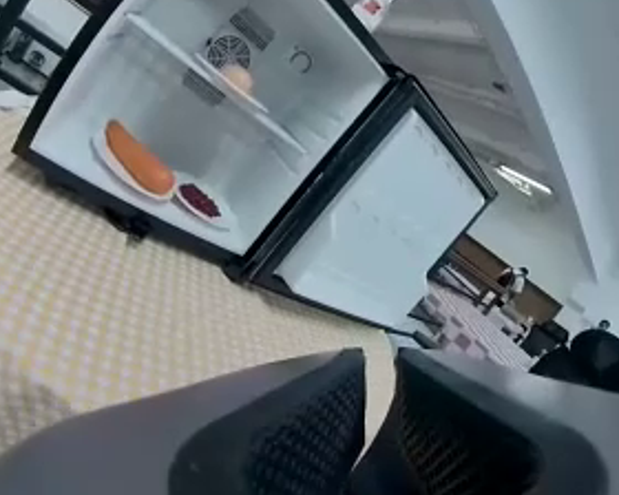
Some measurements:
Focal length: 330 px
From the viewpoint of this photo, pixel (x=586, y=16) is 136 centimetres away.
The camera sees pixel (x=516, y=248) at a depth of 470 centimetres.
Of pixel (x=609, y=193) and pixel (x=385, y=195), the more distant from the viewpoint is pixel (x=609, y=193).
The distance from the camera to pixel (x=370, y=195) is 58 centimetres.
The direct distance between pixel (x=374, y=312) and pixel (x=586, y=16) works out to 237 centimetres.
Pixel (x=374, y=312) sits 75 centimetres from the camera.
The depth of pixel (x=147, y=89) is 57 centimetres.
